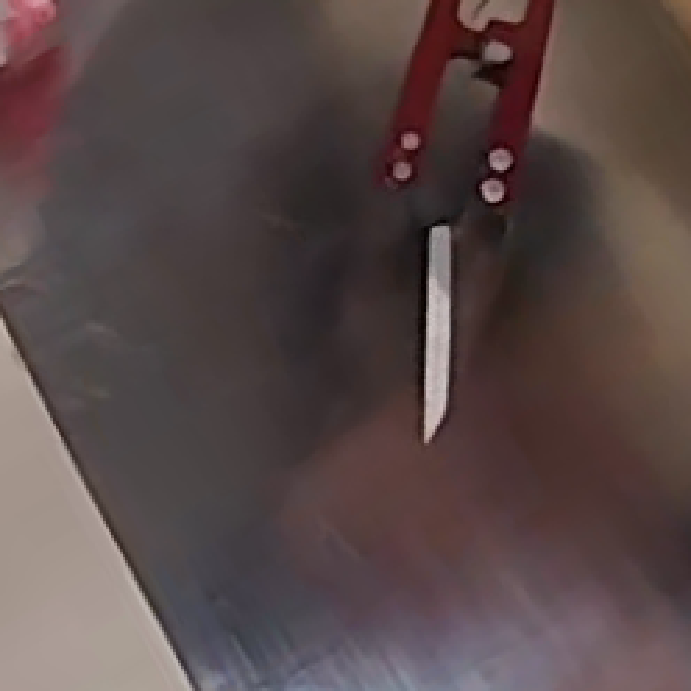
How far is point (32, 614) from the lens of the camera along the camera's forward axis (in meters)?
0.271

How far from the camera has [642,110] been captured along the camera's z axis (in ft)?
1.106

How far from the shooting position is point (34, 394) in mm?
278

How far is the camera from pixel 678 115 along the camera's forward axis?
13.22 inches

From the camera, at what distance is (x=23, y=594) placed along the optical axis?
27.1 centimetres

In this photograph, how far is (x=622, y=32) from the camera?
336 mm

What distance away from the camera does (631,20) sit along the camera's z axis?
1.100 ft
